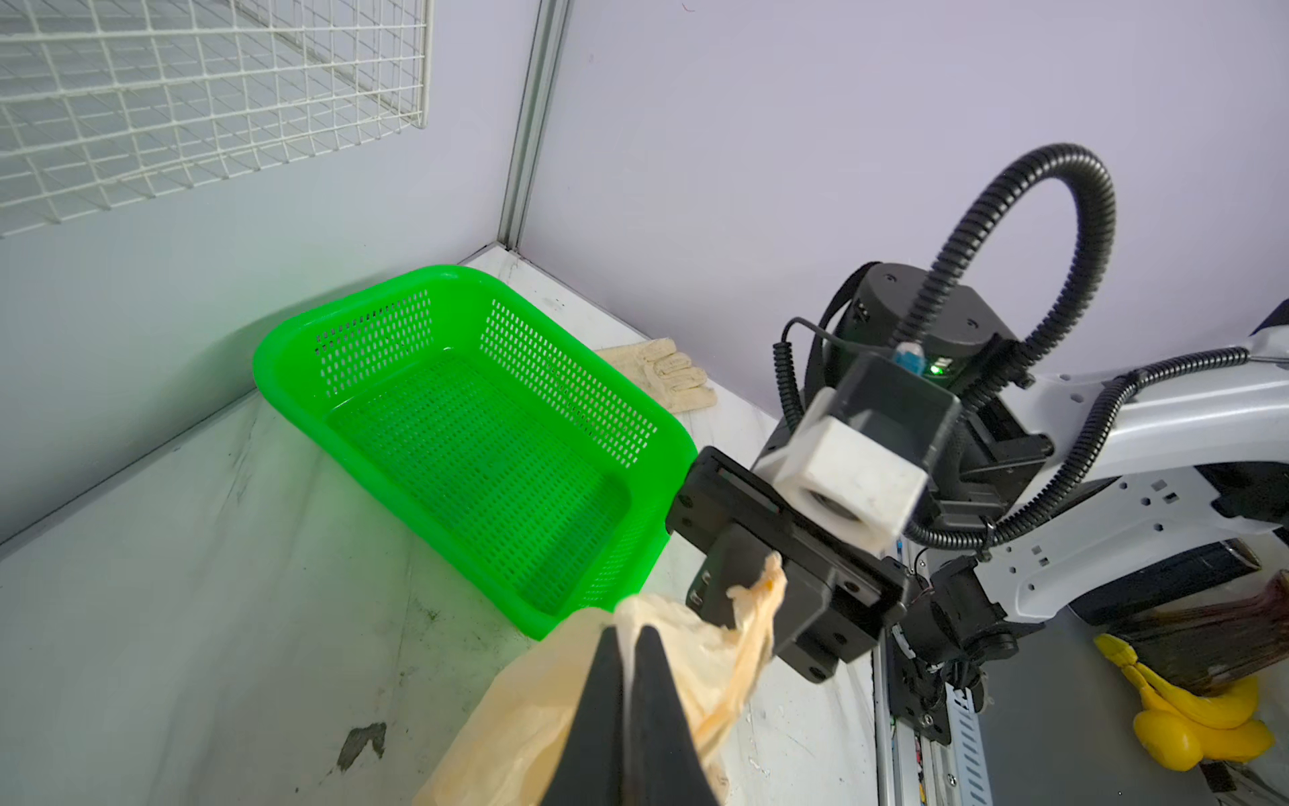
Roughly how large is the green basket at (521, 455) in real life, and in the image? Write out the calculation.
Real span ≈ 37.3 cm
Opposite edges: (347, 297), (649, 570)
Span in pixels = √((649 - 347)² + (570 - 297)²) = 407 px
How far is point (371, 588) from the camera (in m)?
0.385
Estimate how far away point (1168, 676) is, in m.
0.642
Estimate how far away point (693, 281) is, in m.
0.739
